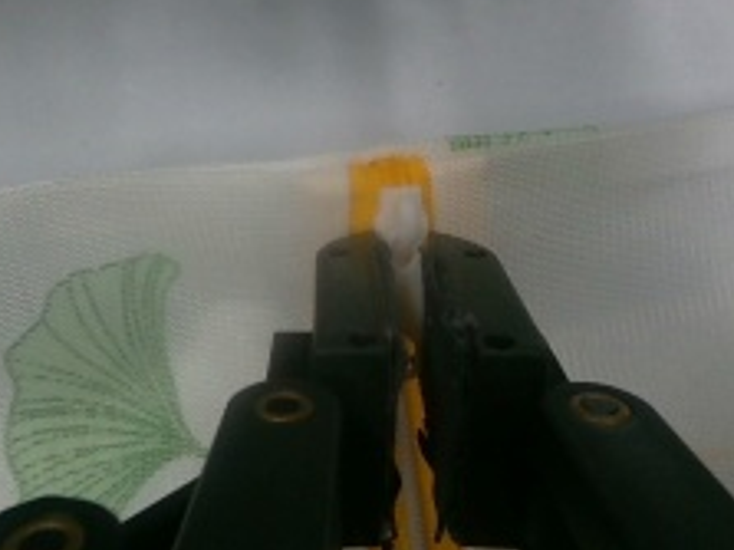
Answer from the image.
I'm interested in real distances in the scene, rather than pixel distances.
Prompt: What is the distance between the spot at 199,265 and the spot at 673,386, measured point to point?
Response: 7.6 centimetres

Prompt: i need the depth for the spot at 166,275
Response: 11.2 centimetres

Prompt: Tell me how far into the scene the spot at 367,311 sits, measured from the camera.
Response: 8.4 centimetres

Prompt: Please tell me the depth of the spot at 673,386 as seen from the camera.
Response: 11.3 centimetres

